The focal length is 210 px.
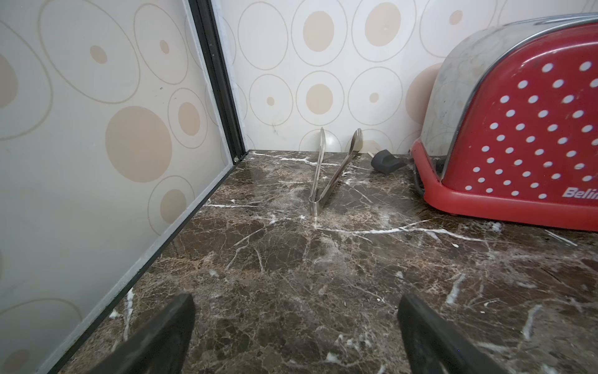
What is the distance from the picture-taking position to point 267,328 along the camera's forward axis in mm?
194

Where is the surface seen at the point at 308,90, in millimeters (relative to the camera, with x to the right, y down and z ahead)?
(27, -192, 446)

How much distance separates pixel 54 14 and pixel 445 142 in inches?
18.64

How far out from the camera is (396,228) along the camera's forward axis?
10.80 inches

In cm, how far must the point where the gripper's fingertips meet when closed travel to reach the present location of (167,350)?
5.1

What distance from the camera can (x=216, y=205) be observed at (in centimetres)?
34.6

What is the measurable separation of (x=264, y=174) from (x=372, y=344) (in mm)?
305

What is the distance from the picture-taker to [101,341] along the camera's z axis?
0.643 ft

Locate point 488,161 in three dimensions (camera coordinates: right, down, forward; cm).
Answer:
(21.1, -2.6, 22.9)

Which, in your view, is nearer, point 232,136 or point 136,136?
point 136,136

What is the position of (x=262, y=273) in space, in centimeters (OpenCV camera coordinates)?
(-3.9, 9.3, 24.0)

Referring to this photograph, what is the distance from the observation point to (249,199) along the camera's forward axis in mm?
351

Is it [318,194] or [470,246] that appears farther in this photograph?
[318,194]

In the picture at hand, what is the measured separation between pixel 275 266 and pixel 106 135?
26.9 cm

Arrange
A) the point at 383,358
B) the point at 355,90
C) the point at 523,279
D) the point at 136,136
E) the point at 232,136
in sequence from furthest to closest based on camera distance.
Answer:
the point at 232,136, the point at 355,90, the point at 136,136, the point at 523,279, the point at 383,358

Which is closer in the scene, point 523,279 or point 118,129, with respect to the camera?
point 523,279

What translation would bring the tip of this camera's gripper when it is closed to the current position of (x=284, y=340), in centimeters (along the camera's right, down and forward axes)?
(-1.0, 7.7, 9.0)

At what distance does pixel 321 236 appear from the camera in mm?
276

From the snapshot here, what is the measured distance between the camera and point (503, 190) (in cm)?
23.9

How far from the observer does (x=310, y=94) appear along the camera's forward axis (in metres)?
0.45

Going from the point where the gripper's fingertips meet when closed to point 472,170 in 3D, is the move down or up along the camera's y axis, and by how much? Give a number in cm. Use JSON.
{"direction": "up", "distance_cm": 6.8}

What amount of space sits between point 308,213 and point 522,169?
246 mm

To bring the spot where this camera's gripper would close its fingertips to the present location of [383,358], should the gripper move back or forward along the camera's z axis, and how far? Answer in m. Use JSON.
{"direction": "forward", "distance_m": 0.074}

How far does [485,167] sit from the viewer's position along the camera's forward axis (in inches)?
9.19

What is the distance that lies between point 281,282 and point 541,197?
0.30 m

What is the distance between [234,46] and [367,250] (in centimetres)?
44.4

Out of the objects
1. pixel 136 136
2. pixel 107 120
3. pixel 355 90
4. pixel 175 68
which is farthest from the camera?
pixel 355 90
